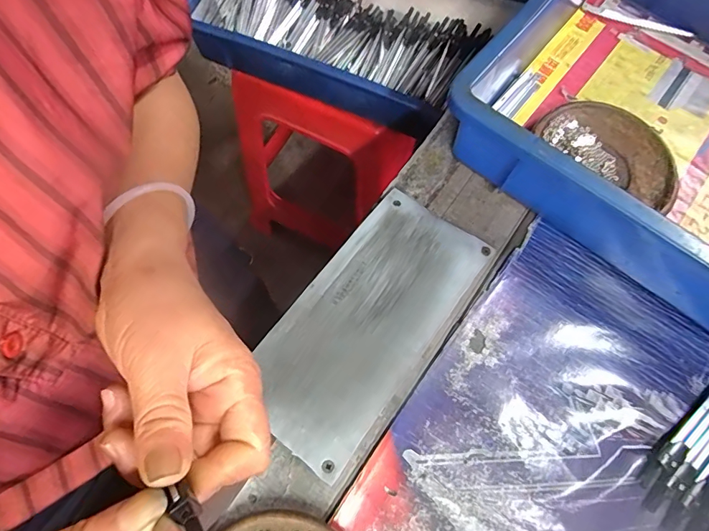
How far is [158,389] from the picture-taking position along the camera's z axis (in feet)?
0.62

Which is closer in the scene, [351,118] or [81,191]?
[81,191]

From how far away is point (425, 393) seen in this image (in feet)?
1.00

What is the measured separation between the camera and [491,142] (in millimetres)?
306

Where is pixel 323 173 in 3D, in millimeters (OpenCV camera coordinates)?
(-78, -232, 1104)

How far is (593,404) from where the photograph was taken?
0.999 feet

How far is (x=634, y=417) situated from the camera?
30.3 cm

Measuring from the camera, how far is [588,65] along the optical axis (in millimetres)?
398

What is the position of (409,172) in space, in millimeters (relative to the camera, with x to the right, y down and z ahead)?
(45, -77, 363)

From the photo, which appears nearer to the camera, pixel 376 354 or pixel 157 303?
pixel 157 303

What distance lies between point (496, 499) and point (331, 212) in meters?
0.91

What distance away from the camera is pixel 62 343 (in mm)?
263

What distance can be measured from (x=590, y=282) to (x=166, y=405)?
0.995 ft

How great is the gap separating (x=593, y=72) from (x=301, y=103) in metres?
0.36

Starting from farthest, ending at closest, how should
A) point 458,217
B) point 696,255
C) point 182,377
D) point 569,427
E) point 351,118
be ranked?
point 351,118 > point 458,217 > point 569,427 > point 696,255 > point 182,377

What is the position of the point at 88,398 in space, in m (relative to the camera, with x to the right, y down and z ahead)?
(-0.172, 0.086, 0.285)

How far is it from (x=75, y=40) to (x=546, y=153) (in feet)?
0.88

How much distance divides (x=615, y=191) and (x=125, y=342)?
287 mm

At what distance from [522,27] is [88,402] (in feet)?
1.31

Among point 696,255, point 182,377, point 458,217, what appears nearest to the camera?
point 182,377

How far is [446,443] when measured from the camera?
29.4 centimetres

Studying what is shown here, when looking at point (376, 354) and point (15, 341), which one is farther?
point (376, 354)

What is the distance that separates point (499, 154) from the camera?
313mm
